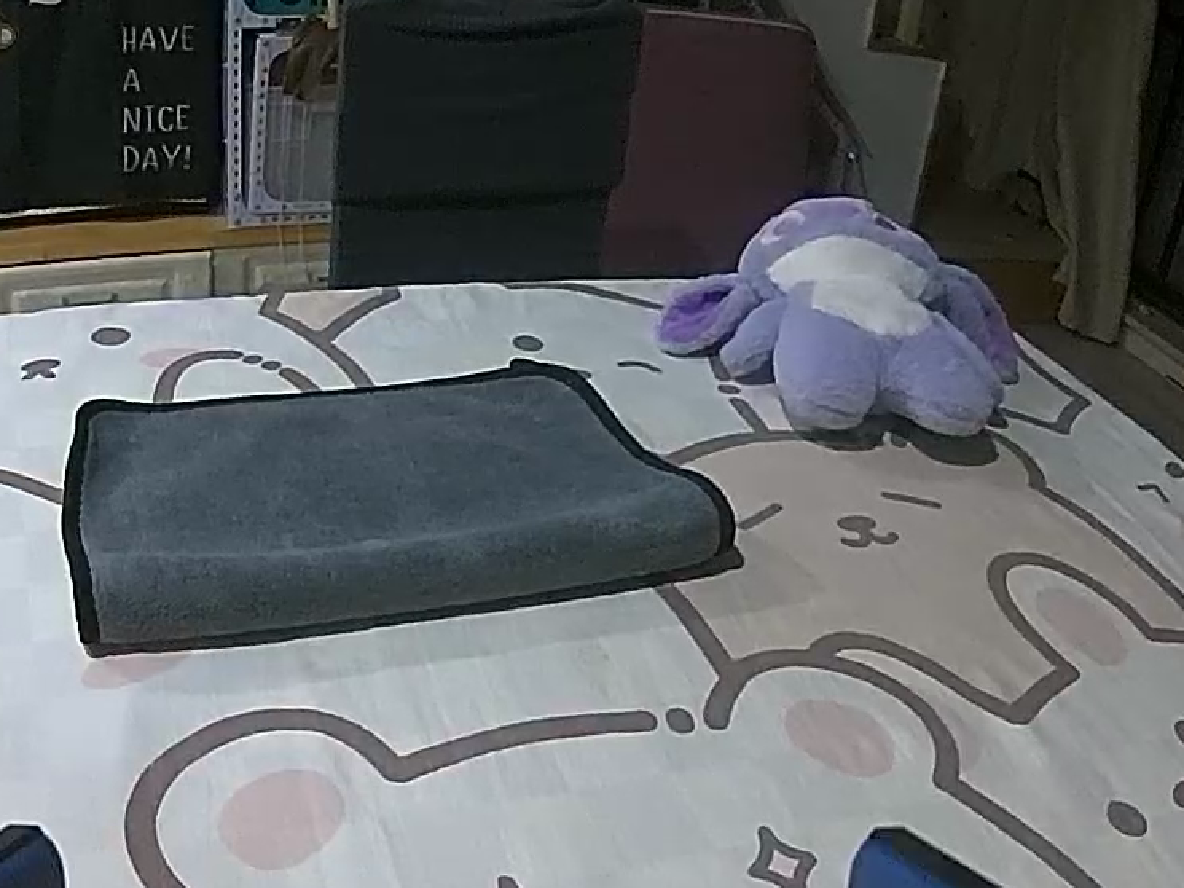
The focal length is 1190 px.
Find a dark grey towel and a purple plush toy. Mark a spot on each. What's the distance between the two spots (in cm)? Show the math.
Dark grey towel: at (499, 487), depth ~ 58.1 cm
Purple plush toy: at (835, 300), depth ~ 69.2 cm
Difference across the image ~ 24.5 cm
Depth difference = 69.2 - 58.1 = 11.1 cm
Straight-line distance = sqrt(difference across the image**2 + depth difference**2) = sqrt(24.5**2 + 11.1**2) = 26.9 cm
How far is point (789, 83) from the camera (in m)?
2.129
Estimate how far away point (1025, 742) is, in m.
0.479
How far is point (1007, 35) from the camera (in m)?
2.820
